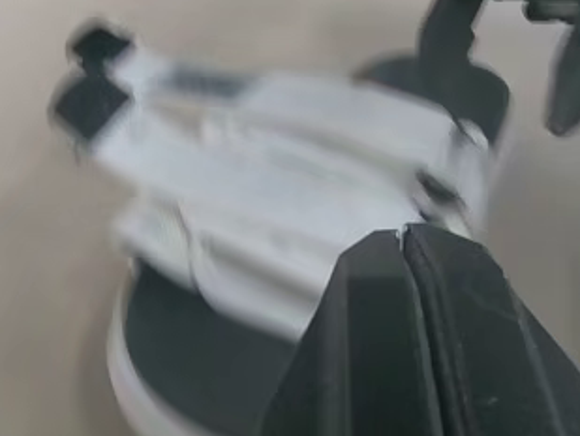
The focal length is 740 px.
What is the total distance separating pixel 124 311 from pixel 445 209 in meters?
0.10

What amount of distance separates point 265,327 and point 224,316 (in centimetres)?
1.3

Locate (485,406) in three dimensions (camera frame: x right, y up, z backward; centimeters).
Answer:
(1.6, -1.6, -6.0)

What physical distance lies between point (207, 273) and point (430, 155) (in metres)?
0.08

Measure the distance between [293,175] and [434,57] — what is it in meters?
0.10

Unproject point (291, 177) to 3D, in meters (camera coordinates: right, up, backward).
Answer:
(0.001, 0.012, -0.229)

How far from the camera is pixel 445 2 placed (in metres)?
0.31

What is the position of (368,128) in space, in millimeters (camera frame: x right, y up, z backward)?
(27, 29, -244)

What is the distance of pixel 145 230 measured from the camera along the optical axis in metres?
0.22

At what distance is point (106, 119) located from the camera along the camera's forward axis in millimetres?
241

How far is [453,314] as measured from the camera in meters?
0.07

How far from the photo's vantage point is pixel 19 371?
22.9 cm

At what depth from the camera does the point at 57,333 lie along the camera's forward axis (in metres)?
0.24

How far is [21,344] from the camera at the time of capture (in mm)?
238

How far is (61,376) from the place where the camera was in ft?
0.74

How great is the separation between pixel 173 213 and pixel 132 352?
0.136ft

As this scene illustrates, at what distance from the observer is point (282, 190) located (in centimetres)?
22.4
